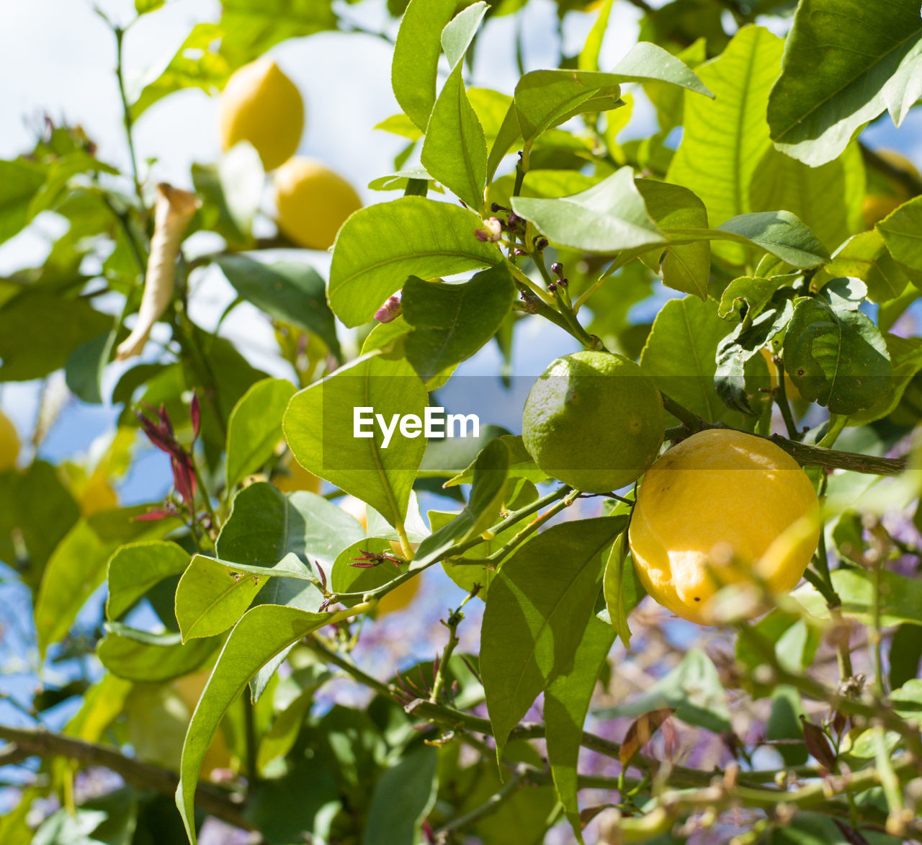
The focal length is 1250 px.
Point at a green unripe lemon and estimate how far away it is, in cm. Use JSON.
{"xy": [593, 421], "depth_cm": 41.8}
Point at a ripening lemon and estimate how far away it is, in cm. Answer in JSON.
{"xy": [722, 521], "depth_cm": 40.4}
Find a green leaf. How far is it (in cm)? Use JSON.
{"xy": [539, 615], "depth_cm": 46.0}
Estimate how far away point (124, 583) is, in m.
0.609
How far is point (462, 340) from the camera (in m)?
0.403
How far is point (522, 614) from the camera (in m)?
0.460
